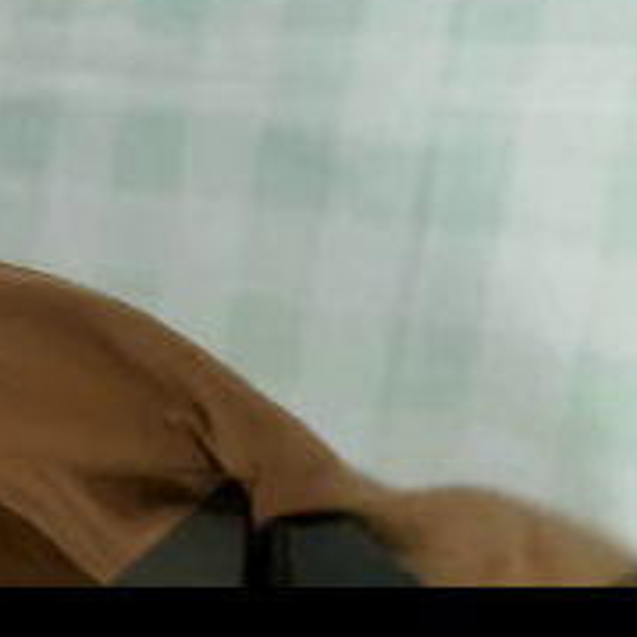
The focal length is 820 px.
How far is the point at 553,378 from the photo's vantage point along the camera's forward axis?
34.9 cm

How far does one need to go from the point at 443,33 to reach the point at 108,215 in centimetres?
18.6

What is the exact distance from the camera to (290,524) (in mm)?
159

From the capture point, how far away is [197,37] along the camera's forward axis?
0.403m

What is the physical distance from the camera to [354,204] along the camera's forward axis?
37.9cm

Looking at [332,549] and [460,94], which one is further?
[460,94]

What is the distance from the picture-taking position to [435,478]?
362 millimetres

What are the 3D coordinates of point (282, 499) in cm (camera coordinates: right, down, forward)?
(-0.8, 3.9, 17.3)

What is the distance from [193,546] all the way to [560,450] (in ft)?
0.774

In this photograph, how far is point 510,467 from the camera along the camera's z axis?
35.1 cm

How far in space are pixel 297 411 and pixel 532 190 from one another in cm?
14.2

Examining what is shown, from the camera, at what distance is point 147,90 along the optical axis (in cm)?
41.2

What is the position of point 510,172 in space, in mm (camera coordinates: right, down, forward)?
(82, -62, 358)

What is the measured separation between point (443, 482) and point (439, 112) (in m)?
0.163

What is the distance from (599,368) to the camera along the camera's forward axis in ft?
1.126

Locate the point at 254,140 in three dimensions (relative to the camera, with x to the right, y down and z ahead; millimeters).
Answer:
(-31, -86, 395)

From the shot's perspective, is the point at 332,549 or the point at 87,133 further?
the point at 87,133

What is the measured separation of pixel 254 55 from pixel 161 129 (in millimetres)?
60

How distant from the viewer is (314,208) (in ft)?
1.261

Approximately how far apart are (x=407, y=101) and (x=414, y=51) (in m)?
0.022

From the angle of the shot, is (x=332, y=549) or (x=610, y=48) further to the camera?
(x=610, y=48)
